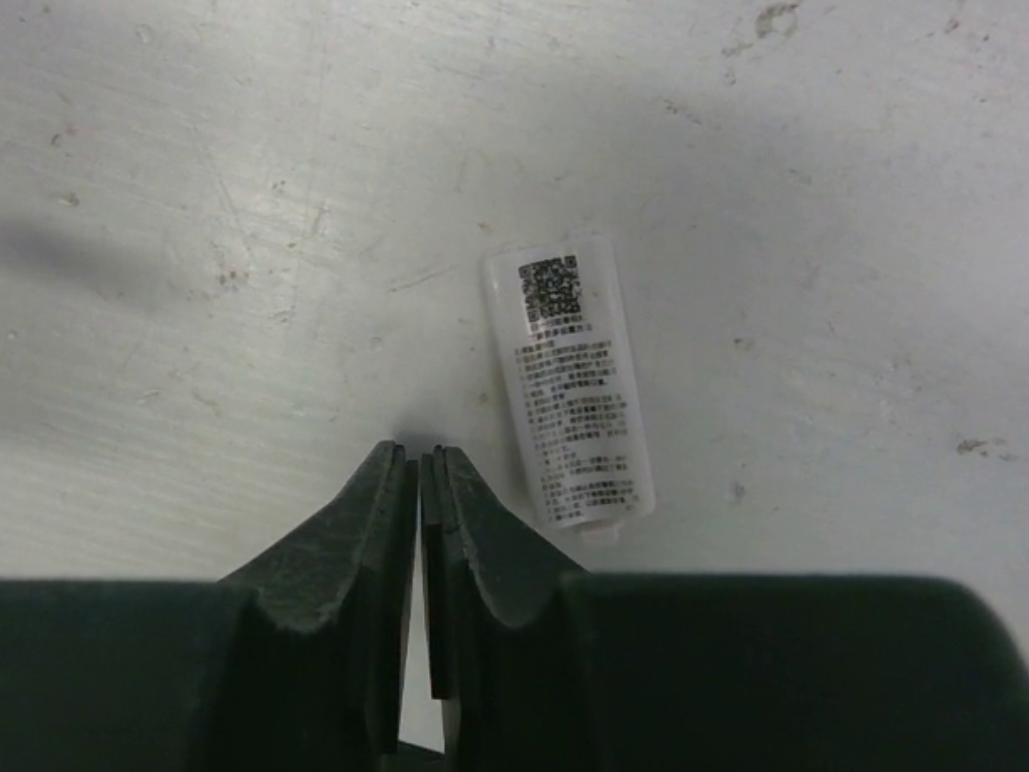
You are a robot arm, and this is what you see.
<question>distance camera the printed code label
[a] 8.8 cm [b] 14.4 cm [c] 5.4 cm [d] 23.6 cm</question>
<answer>[b]</answer>
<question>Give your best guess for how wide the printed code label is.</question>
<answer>2.5 cm.</answer>
